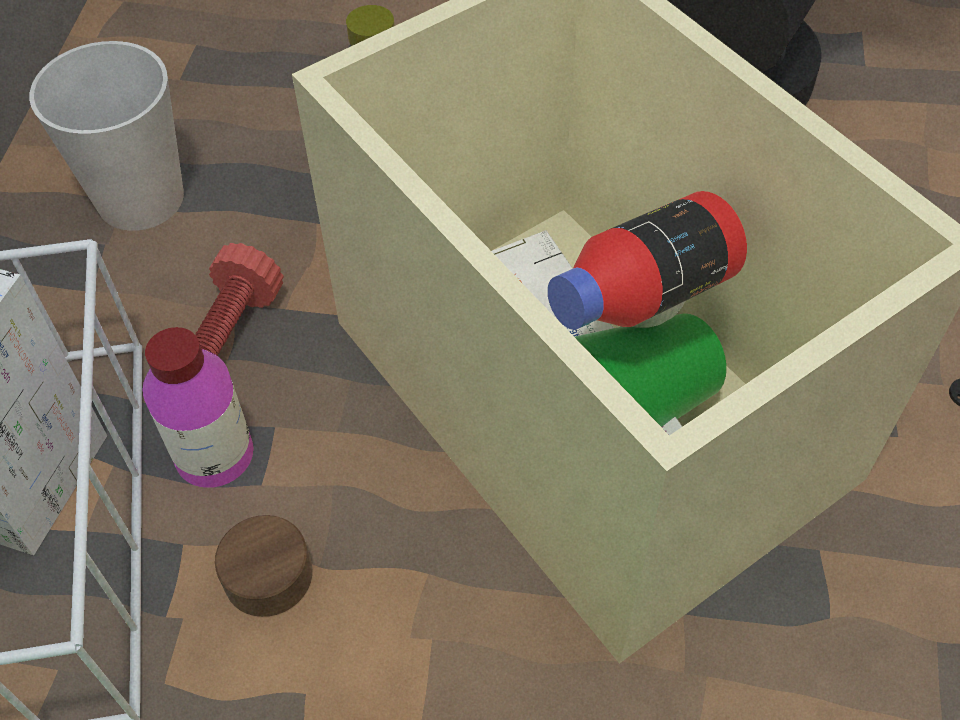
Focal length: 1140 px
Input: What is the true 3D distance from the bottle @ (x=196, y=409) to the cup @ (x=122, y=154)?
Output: Roughly 21.8 cm
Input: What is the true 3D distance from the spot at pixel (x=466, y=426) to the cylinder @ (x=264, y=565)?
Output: Roughly 14.0 cm
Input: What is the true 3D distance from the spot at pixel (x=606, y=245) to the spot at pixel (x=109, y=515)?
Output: Roughly 35.0 cm
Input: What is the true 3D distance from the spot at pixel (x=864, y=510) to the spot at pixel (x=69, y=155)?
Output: Roughly 56.7 cm
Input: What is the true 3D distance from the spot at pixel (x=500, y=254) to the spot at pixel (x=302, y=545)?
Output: Roughly 23.9 cm
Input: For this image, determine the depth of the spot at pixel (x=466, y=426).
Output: Roughly 65.9 cm
